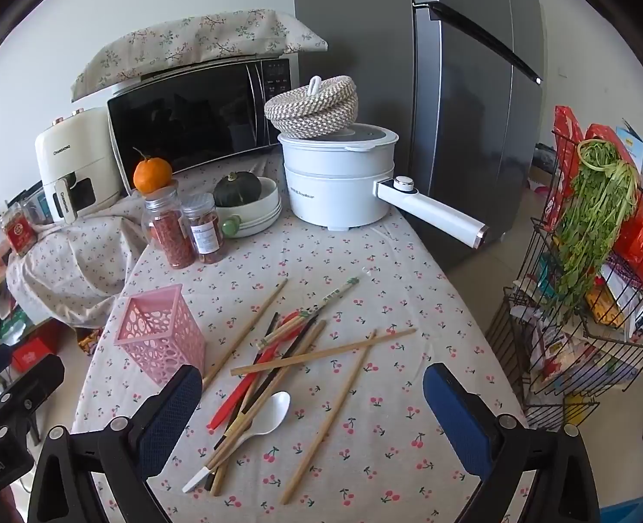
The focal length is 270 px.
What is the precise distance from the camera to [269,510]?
6.33 inches

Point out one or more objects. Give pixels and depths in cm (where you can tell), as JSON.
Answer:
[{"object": "white pot", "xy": [338, 190], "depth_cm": 45.9}, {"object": "white spoon", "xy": [269, 416], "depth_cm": 23.9}, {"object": "cherry-print tablecloth", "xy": [398, 462], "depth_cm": 19.6}, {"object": "pink basket", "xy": [161, 332]}, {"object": "red utensil", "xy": [243, 391], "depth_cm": 26.2}]

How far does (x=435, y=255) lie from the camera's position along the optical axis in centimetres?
76.0

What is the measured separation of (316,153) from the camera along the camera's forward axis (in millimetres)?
422

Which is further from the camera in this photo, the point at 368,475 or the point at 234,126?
the point at 234,126

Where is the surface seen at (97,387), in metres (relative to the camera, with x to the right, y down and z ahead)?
(-0.324, 0.170, 0.248)

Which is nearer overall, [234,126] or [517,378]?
[517,378]

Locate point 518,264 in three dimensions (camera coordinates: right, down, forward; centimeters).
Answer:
(85.3, -1.1, 92.4)

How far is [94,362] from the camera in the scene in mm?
280

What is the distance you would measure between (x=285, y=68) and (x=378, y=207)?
43.1cm

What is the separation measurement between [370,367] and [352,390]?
0.038 m

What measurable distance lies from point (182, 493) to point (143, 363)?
0.498 ft

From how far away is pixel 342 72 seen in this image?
24.95 inches

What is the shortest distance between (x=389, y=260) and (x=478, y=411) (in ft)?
1.291

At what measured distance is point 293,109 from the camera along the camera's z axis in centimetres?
37.6

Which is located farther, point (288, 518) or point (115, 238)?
point (115, 238)

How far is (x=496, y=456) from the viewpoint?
0.047 metres

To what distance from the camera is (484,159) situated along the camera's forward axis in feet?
2.090
